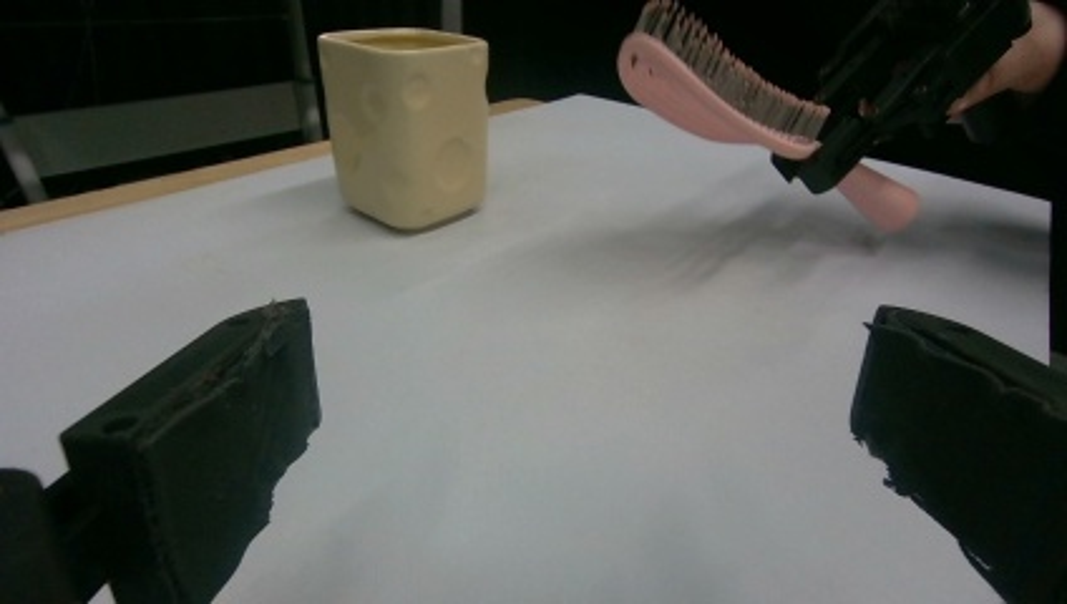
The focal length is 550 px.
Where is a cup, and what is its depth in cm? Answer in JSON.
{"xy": [408, 122], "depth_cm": 30.8}
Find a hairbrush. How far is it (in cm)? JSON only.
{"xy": [728, 96], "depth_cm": 26.7}
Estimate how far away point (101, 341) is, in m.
0.247
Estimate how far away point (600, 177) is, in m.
0.462
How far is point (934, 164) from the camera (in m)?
0.578
